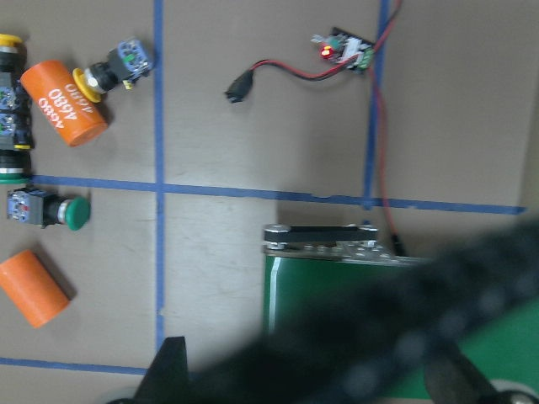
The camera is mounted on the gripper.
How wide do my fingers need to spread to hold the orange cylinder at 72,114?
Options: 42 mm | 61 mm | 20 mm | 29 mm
42 mm
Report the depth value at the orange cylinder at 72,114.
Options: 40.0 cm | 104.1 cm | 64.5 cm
40.0 cm
